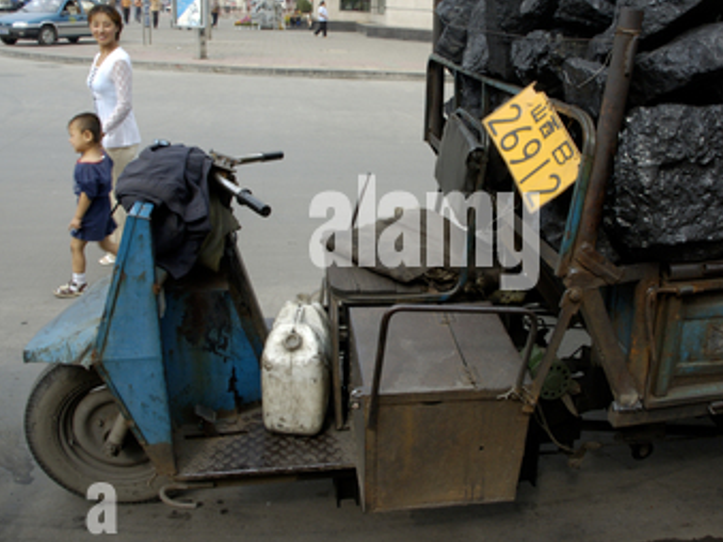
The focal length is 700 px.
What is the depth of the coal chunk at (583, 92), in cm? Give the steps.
Edges: (593, 61), (593, 119)
Physical span: about 18.5 cm
Span in the image = 119 - 61 = 58 px
Distance from the camera = focal length * physical span / span in the image = 700 * 18.5 / 58 = 223.3 cm
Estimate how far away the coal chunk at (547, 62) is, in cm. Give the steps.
Edges: (510, 47), (587, 47)
Physical span: about 28.4 cm
Span in the image = 587 - 510 = 77 px
Distance from the camera = focal length * physical span / span in the image = 700 * 28.4 / 77 = 258.2 cm
